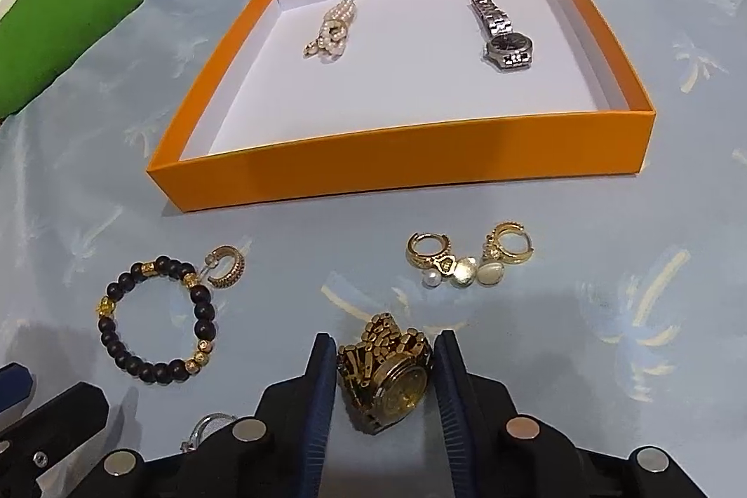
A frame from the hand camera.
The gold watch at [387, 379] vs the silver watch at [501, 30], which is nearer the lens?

The gold watch

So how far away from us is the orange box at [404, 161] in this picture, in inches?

Roughly 6.2 in

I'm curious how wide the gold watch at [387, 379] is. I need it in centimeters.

Roughly 3.1 cm

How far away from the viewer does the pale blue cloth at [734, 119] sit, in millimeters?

Roughly 150 mm

